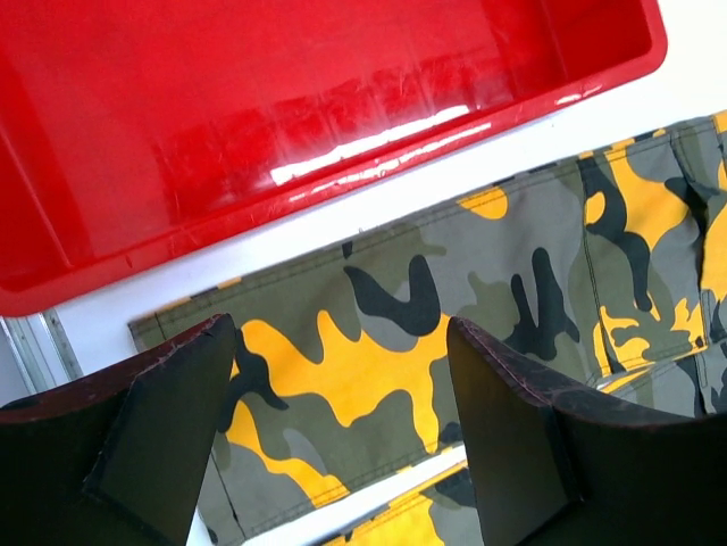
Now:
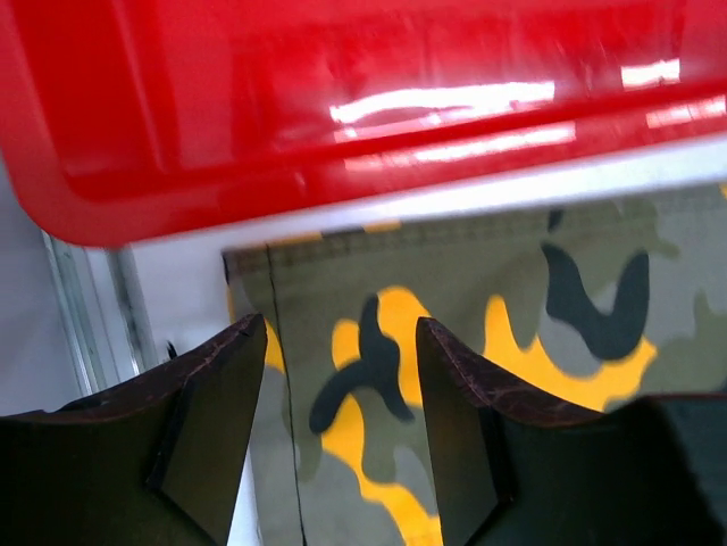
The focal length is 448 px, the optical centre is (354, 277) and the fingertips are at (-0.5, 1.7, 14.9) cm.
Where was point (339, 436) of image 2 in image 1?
[238, 431]
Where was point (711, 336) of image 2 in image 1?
[490, 298]
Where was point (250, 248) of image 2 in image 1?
[145, 317]
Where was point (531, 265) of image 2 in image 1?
[339, 284]
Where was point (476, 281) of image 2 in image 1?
[306, 303]
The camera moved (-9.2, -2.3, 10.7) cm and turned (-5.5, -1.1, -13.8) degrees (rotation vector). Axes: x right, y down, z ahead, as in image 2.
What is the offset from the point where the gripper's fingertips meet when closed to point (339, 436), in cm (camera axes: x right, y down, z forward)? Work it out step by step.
Match in image 1: (238, 431)
Lens distortion: small
Without the rotation = (238, 431) rotated by (5.5, 1.1, 13.8) degrees = (223, 354)
Disparity in x = 223 - 339 = -116 px
Pixels from centre = 223 - 354 = -131 px
Depth = (focal length * move right - pixels from centre * move ahead) / disparity = (448 * (-9.2) - (-131) * 10.7) / (-116) = (-4121.6 - (-1401.7)) / (-116) = -2719.9 / (-116) = 23.4 cm
Right of the camera = (x - centre x) * depth / focal length = (339 - 354) * 23.4 / 448 = -0.8 cm
Down from the camera = (y - centre y) * depth / focal length = (436 - 277) * 23.4 / 448 = 8.3 cm
From the fingertips = (right, down, depth) - fingertips = (-0.8, 8.3, 23.4) - (-0.5, 1.7, 14.9) = (-0.3, 6.6, 8.5) cm
If I closed now, would that point be between the fingertips? no
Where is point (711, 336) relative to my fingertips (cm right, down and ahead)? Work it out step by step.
Match in image 1: (490, 298)
Lens distortion: small
Without the rotation = (490, 298) rotated by (5.5, 1.1, 13.8) degrees = (495, 288)
Disparity in x = 495 - 711 = -216 px
Pixels from centre = 495 - 354 = 141 px
Depth = (focal length * move right - pixels from centre * move ahead) / disparity = (448 * (-9.2) - 141 * 10.7) / (-216) = (-4121.6 - 1508.7) / (-216) = -5630.3 / (-216) = 26.1 cm
Right of the camera ≈ 21.1 cm
Down from the camera ≈ 3.5 cm
From the fingertips = (right, down, depth) - fingertips = (21.1, 3.5, 26.1) - (-0.5, 1.7, 14.9) = (21.6, 1.8, 11.2) cm
If I closed now, would that point be between the fingertips? no
